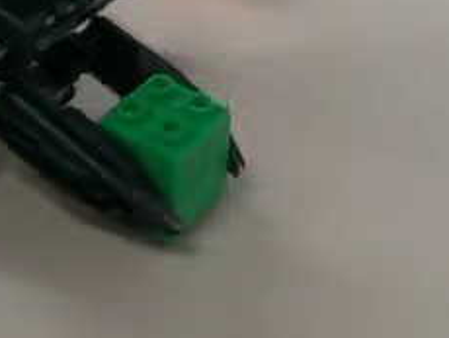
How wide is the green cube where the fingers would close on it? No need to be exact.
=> 4 cm
